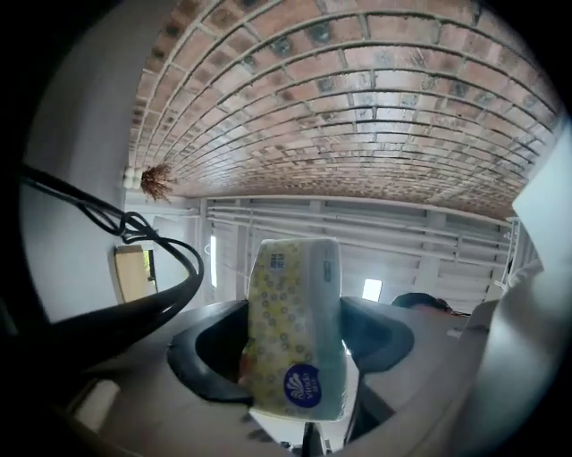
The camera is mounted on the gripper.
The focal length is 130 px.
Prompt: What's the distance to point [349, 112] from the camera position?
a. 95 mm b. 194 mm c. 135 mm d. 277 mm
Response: d.

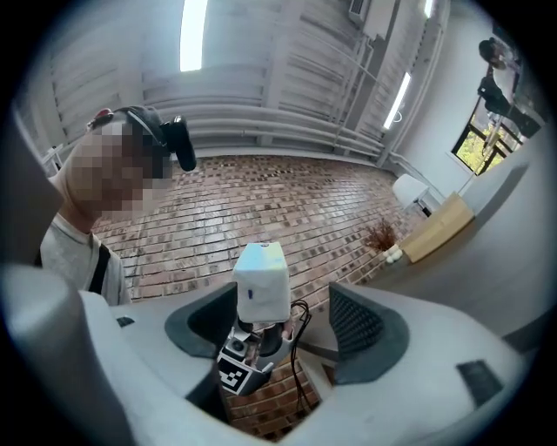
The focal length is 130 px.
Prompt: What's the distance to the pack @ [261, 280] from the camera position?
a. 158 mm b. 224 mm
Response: a.

